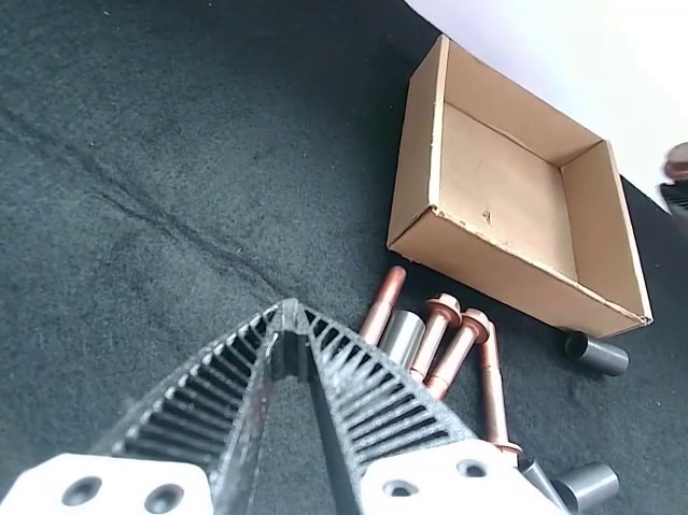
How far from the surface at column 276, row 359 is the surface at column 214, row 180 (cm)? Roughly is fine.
21 cm
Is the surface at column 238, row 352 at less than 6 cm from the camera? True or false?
False
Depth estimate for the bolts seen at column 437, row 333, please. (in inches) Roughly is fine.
12 in
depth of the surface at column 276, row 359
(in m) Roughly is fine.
0.12 m
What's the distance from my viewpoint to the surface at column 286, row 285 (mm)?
280 mm
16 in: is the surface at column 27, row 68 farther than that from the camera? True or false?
False
